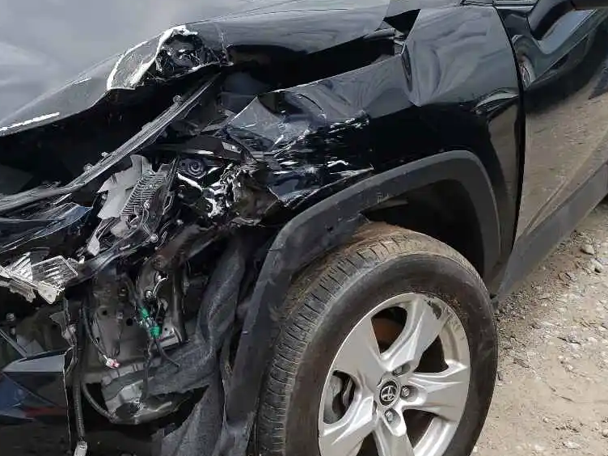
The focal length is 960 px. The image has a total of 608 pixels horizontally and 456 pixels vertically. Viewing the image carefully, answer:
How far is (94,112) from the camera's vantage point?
2.08m

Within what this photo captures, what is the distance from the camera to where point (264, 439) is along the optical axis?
2166 mm

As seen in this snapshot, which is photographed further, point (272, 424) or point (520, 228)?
point (520, 228)

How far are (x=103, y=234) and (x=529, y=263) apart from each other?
67.3 inches

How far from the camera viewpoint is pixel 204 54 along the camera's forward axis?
6.69 feet

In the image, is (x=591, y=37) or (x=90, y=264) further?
(x=591, y=37)

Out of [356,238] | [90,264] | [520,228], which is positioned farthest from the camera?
[520,228]

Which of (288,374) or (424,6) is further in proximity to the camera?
(424,6)

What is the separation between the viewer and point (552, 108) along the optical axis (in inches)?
118

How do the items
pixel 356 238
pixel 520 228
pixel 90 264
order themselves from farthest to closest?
pixel 520 228, pixel 356 238, pixel 90 264

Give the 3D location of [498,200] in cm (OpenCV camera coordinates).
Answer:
(53, -8, 278)

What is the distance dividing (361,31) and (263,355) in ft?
2.54

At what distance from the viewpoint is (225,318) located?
2.06 meters

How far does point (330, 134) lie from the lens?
7.07ft

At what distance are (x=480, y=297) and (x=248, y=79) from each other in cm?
89

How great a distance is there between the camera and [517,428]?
3161 mm

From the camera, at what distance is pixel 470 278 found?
8.41 feet

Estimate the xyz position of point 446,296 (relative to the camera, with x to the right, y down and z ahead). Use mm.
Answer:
(352, 167, 2523)

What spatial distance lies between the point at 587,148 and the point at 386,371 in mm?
1420

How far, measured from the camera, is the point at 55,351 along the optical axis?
6.32 feet

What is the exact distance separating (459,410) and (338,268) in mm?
650

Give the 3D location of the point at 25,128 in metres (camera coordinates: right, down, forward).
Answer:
(-0.58, -0.20, 1.94)

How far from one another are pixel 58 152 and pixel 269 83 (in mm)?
509
